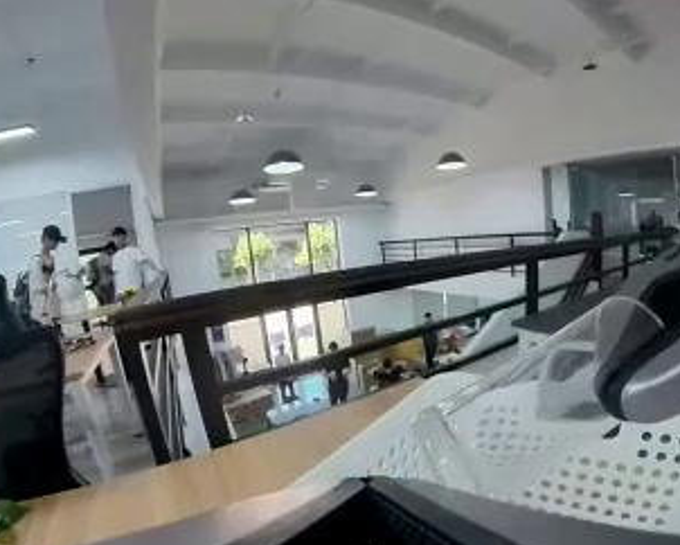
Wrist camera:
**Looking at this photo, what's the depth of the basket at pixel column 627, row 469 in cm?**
Judging by eye, the basket at pixel column 627, row 469 is 19.0 cm from the camera.

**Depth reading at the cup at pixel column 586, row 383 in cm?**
The range from the camera to the cup at pixel column 586, row 383 is 12.7 cm.

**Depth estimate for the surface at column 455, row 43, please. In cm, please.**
The surface at column 455, row 43 sits 393.3 cm from the camera.

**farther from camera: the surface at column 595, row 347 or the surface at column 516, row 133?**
Looking at the surface at column 595, row 347 and the surface at column 516, row 133, the one further back is the surface at column 516, row 133.

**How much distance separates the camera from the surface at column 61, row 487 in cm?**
The surface at column 61, row 487 has a depth from the camera of 65.3 cm.

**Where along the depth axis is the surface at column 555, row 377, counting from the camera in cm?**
The distance between the lens and the surface at column 555, row 377 is 13.1 cm.

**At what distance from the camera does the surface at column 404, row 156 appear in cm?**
The surface at column 404, row 156 is at a depth of 663.7 cm.

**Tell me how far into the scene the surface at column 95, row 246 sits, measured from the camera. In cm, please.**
The surface at column 95, row 246 has a depth from the camera of 393.6 cm.

